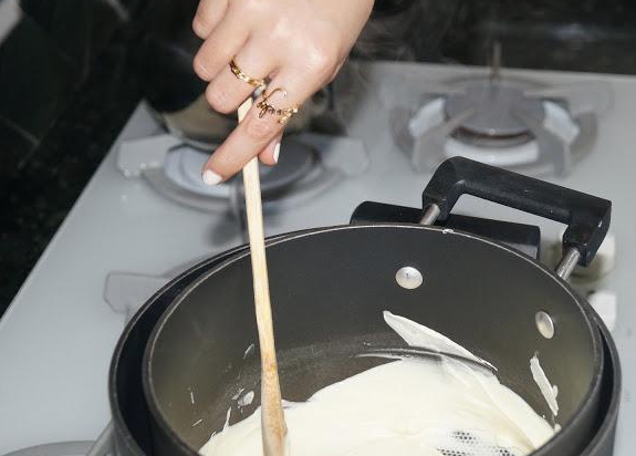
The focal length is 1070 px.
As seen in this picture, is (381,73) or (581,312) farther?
(381,73)

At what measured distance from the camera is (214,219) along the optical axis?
3.33ft

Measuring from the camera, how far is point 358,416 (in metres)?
0.71

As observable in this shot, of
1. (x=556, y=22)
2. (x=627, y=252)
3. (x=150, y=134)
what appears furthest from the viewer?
(x=556, y=22)

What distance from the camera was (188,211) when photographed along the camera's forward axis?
103 cm

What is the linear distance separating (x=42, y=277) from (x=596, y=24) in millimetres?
778

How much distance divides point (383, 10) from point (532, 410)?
49 centimetres

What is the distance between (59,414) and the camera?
83 centimetres

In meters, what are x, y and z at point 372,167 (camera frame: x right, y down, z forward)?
(0.05, -0.06, 1.07)

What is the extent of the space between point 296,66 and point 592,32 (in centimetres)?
82

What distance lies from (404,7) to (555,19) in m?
0.39

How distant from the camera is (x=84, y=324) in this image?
0.91 m

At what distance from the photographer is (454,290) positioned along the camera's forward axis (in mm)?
672

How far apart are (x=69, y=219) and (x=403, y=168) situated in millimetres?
330

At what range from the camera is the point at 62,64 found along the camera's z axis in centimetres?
122

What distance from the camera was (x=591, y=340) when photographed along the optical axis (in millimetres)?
563

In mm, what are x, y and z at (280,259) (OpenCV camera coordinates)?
(-23, 19, 648)

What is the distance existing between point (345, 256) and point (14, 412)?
0.33m

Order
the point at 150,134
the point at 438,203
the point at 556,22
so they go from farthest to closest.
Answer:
1. the point at 556,22
2. the point at 150,134
3. the point at 438,203

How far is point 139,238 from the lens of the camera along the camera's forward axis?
3.30ft

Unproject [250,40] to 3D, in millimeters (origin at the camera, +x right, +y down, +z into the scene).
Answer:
(-39, -108, 619)

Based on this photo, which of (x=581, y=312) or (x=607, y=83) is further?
(x=607, y=83)
